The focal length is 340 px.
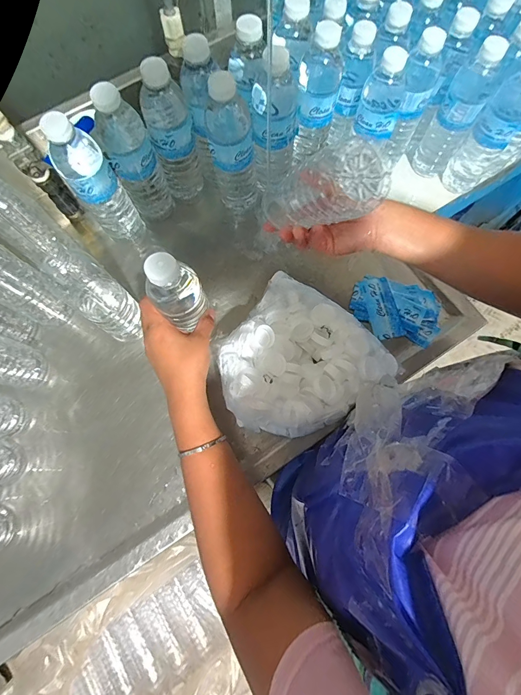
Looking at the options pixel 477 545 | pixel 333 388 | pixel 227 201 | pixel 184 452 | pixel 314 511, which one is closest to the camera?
pixel 477 545

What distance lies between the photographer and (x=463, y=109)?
505 millimetres

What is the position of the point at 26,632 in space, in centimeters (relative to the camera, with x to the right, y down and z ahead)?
(-29.5, 35.8, 42.8)

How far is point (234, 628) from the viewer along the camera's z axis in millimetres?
288

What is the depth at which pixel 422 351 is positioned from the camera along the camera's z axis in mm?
510

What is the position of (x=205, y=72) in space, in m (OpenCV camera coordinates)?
(-0.069, -0.343, 0.424)

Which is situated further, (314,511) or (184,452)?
(184,452)

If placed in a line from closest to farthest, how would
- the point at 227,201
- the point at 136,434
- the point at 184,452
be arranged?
the point at 184,452 < the point at 136,434 < the point at 227,201

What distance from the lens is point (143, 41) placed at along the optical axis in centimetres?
56.3

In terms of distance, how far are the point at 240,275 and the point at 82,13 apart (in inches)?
17.48

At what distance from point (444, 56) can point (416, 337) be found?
1.345 ft

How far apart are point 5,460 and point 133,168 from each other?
1.467 feet

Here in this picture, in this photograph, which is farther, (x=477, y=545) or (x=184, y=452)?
(x=184, y=452)

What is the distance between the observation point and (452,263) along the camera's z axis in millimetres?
385

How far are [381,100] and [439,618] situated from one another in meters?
0.627

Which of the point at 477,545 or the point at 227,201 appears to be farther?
the point at 227,201

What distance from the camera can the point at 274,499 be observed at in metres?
0.620

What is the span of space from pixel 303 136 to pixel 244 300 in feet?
0.857

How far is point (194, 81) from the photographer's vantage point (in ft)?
1.427

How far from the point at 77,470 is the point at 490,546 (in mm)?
497

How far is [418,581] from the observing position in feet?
0.588

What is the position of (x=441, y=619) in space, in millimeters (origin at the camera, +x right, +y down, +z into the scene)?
(87, 131, 164)

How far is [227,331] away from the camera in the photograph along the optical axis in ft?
1.738
